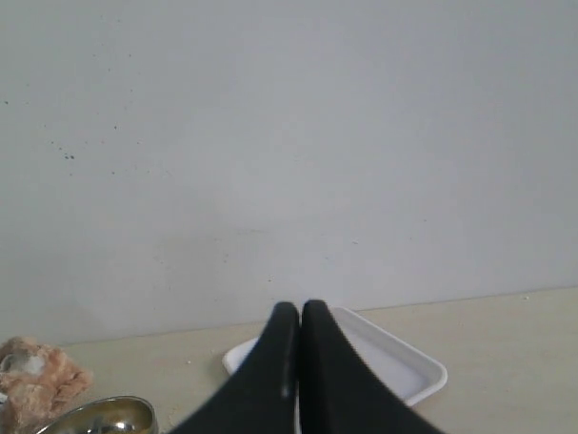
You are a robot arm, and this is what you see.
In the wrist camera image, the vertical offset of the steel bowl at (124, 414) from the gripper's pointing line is 0.296 meters down.
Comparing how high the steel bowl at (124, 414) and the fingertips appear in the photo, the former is lower.
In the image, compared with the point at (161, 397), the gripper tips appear higher.
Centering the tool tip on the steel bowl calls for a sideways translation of 0.180 meters to the left.
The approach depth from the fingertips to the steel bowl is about 0.283 meters.
